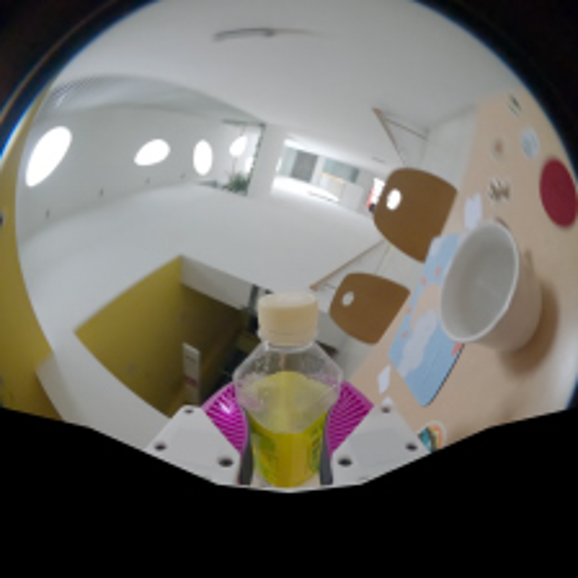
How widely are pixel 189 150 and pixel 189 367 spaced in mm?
7916

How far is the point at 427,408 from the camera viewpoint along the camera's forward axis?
0.713ft

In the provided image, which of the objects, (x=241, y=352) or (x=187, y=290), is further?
(x=241, y=352)

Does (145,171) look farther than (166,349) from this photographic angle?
Yes

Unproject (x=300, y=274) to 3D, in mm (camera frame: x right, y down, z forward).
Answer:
(198, -236, 3975)

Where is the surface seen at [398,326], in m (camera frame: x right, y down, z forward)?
(0.225, 0.079, 0.423)

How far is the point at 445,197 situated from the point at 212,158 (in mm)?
9217

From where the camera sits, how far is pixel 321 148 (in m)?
6.520

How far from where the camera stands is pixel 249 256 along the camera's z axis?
406.9cm

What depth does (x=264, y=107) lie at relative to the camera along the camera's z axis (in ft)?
13.355

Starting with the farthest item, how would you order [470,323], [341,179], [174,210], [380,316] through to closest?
[341,179], [174,210], [380,316], [470,323]

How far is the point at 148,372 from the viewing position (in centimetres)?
347.6

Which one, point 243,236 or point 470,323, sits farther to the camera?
point 243,236

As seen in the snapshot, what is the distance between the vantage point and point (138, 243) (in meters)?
3.492

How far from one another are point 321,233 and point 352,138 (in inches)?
106.83

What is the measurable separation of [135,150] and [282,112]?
15.193 feet

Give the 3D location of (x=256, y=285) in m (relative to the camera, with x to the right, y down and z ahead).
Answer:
(-0.506, -0.048, 3.485)

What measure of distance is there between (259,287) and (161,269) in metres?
1.652

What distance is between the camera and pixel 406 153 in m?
3.665

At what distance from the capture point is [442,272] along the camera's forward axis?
31.6 centimetres

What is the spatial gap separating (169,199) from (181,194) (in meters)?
0.711

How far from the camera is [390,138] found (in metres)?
3.220

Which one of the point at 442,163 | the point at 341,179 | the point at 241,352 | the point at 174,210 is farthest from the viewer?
the point at 241,352
